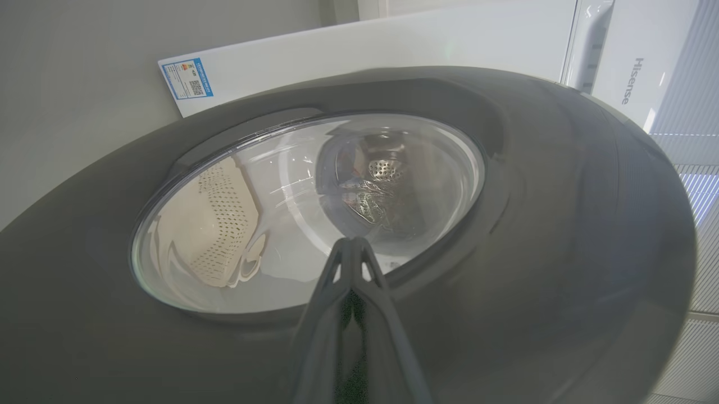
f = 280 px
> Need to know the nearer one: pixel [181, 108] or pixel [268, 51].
pixel [268, 51]
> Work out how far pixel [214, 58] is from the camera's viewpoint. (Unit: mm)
460
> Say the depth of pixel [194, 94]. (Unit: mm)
522
